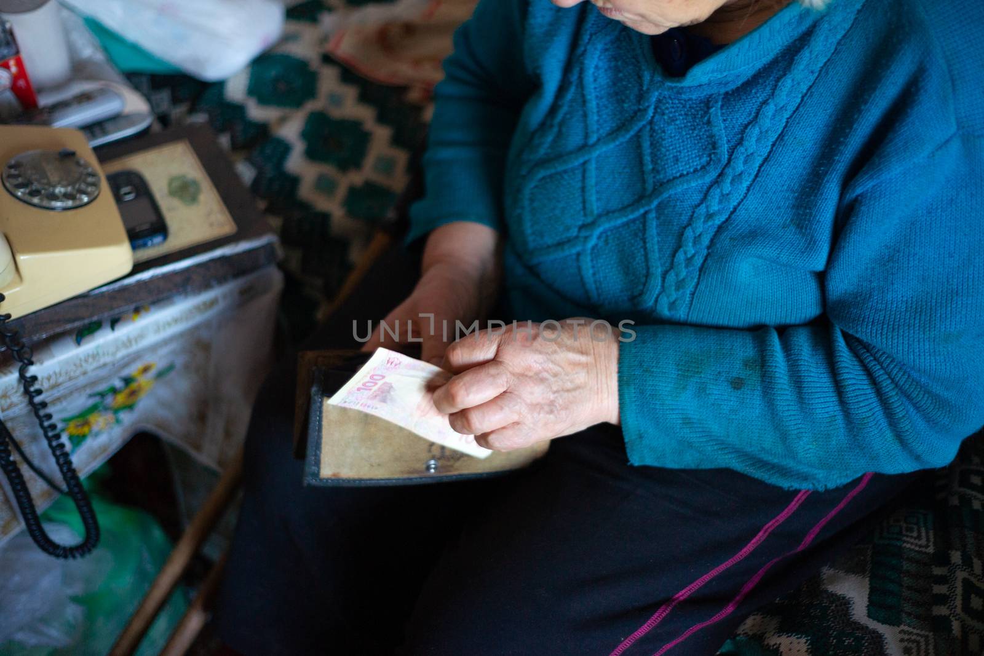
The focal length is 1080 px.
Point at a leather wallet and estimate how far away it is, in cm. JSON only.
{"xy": [376, 437], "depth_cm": 85.6}
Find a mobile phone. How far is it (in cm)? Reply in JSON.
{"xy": [138, 209], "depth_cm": 94.3}
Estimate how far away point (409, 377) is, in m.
0.80
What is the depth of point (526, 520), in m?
0.85
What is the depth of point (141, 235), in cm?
92.5
